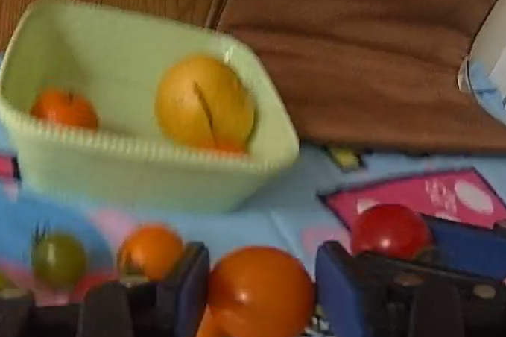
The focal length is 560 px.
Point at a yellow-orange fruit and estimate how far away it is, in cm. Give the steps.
Location: (206, 98)
Edges: (156, 95), (256, 110)
Size in the image = √((256 − 156)² + (110 − 95)²) = 101 px
Actual size ≈ 6.4 cm
Depth = focal length × actual size ÷ size in the image = 560 × 6.4 ÷ 101 = 35.5 cm
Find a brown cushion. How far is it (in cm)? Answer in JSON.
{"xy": [369, 1], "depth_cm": 56.8}
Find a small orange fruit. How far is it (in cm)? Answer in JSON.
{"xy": [64, 109], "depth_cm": 29.6}
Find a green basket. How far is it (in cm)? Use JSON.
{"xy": [138, 162], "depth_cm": 27.2}
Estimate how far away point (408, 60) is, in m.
0.642
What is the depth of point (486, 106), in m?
0.719
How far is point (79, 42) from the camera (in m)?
0.391
